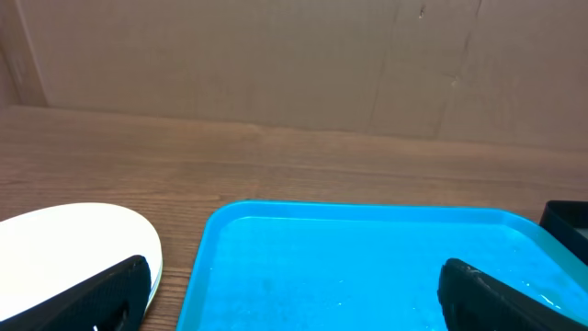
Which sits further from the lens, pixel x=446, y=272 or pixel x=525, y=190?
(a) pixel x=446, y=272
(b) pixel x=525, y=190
(b)
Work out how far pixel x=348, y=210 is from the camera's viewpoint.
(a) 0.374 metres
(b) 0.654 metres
(a)
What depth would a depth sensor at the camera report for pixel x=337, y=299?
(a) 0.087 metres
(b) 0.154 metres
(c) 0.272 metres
(c)
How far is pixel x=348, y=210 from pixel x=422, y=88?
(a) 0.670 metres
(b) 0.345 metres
(b)
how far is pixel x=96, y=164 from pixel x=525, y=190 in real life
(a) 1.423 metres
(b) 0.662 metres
(b)
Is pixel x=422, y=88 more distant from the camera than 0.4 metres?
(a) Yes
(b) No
(a)
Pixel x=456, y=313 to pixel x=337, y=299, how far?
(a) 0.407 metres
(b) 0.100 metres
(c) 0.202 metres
(c)
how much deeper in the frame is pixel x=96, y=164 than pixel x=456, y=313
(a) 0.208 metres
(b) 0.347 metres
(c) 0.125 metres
(b)
